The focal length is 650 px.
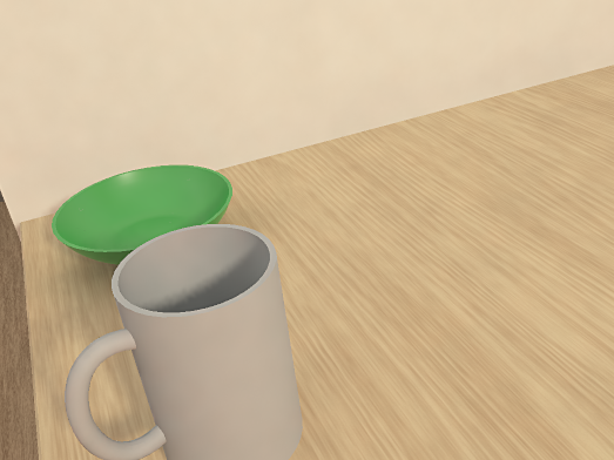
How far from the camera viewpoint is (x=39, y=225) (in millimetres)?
598

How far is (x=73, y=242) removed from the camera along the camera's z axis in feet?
1.707

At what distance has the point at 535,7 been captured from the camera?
78.2 centimetres

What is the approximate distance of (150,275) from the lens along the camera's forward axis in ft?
1.091

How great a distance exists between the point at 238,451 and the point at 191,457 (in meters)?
0.024

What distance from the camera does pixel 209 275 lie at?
351mm

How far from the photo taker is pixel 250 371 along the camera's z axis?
0.977 feet

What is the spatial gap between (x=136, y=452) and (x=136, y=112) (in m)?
0.411

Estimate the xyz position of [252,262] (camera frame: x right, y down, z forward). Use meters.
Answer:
(-0.028, 0.017, 0.337)

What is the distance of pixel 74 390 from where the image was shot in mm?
285

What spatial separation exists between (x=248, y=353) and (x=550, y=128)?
0.489m

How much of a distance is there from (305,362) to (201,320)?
142 mm

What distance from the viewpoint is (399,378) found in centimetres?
38.2

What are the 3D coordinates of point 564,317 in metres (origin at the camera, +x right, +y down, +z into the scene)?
(0.164, 0.056, 0.412)

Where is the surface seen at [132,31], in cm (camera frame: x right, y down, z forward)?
(-16.3, -18.6, 61.7)

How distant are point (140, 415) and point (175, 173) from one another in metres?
0.267

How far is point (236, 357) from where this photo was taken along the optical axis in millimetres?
290

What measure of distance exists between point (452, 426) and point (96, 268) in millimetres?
312
